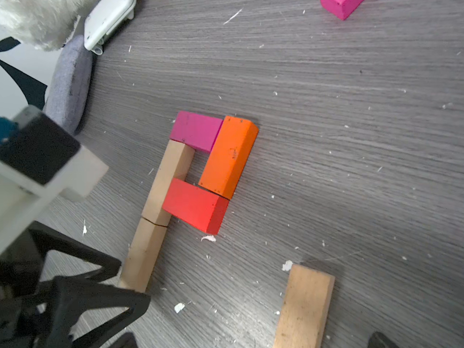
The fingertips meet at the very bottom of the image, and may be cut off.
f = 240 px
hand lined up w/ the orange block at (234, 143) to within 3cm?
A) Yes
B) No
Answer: B)
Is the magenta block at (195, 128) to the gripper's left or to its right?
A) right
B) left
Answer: B)
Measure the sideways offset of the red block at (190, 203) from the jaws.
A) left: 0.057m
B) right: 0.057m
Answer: A)
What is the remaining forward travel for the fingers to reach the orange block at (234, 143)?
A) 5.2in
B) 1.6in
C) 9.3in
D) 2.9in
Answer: A)
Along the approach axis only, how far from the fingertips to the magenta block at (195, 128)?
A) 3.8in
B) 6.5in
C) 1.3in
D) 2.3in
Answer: B)
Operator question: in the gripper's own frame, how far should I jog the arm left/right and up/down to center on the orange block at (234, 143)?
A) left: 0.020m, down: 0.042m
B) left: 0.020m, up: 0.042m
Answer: B)
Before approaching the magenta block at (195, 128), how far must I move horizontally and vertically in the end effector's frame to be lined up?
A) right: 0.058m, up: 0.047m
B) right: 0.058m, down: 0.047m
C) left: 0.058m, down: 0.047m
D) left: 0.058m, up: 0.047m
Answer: D)
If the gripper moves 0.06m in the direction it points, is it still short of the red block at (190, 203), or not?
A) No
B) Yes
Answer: B)
